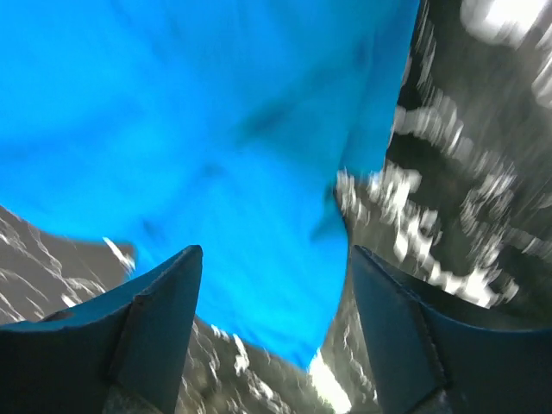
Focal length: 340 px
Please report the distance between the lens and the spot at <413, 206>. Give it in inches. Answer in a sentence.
The spot at <413, 206> sits 7.6 in from the camera.
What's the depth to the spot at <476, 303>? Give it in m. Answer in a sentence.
The camera is separated from the spot at <476, 303> by 0.212 m.
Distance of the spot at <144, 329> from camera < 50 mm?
nope
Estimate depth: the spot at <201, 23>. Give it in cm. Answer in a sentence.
The range from the camera to the spot at <201, 23> is 17.5 cm.
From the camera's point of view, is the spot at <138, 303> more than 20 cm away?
nope
